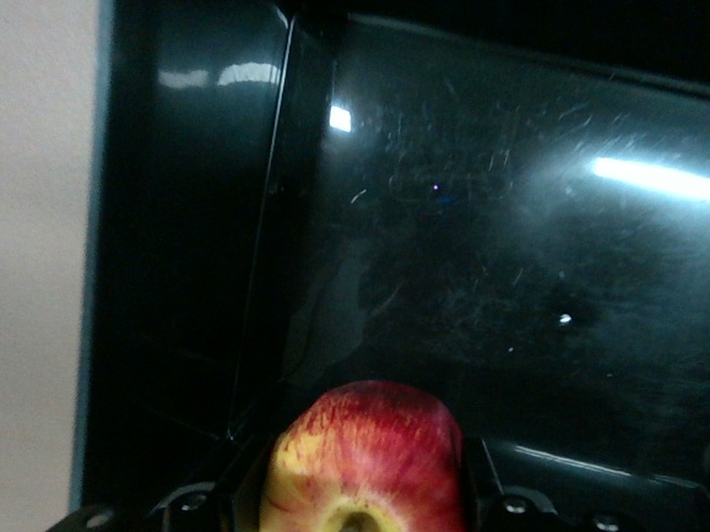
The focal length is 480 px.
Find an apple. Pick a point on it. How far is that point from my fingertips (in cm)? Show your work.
Where the fingertips would meet: at (366, 474), depth ≈ 16.4 cm
Apple: at (363, 503), depth ≈ 12.9 cm
Forward = object depth − fingertip depth = 12.9 − 16.4 = -3.5 cm
Right of the fingertips ≈ 0.1 cm
Down from the fingertips ≈ -0.5 cm
Straight-line distance = √(forward² + right² + down²) = √((-3.5)² + 0.1² + (-0.5)²) = 3.5 cm
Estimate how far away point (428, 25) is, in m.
0.197
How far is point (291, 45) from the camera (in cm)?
20.6
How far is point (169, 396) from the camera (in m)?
0.190
